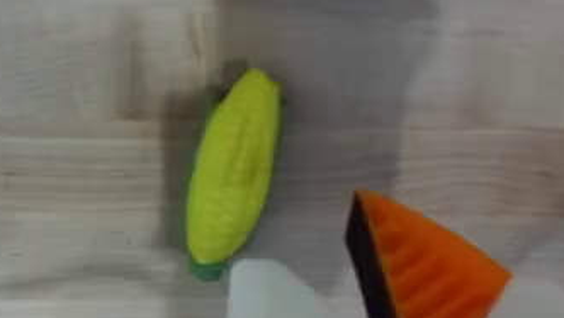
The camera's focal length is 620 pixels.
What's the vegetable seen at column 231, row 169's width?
~3.3 centimetres
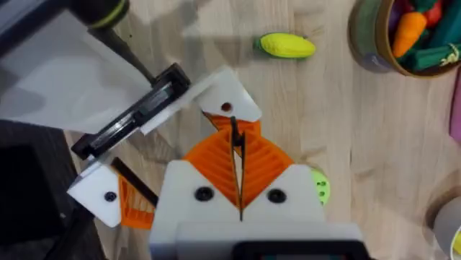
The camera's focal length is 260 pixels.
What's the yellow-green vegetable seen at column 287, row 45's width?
~3.3 centimetres
